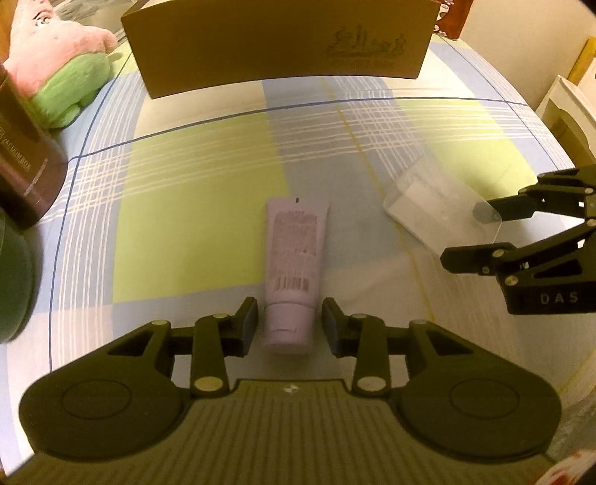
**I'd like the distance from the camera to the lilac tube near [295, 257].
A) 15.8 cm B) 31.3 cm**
A) 15.8 cm

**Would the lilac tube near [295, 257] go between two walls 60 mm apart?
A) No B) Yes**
B) Yes

